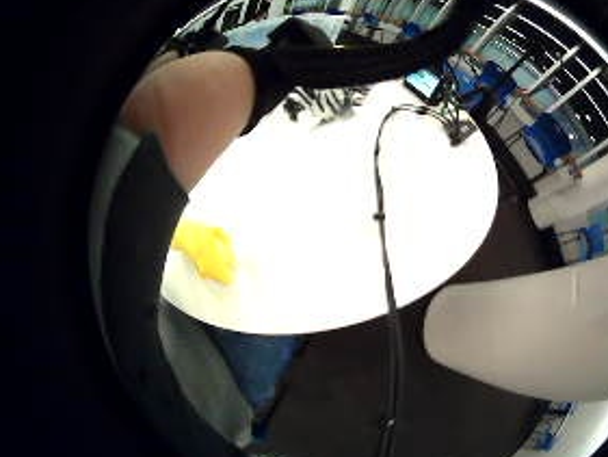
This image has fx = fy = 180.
Depth of the surface at (329, 291) from the viewer? In cm, please.
Answer:
17.5
Which object lies further away from the lens, the surface at (345, 297) or the surface at (392, 230)?
Answer:
surface at (392, 230)
Camera-to-surface at (474, 163) range? In cm, please.
Answer:
24.3
I'm wondering how far the surface at (392, 230) is from the surface at (366, 280). In cm, please.
Answer:
7.2
Find the distance between the surface at (394, 245) and the camera. In cm, please.
Answer:
19.0
Estimate the true distance between the surface at (394, 245) and the surface at (345, 297). In cm, please.
Answer:
8.7
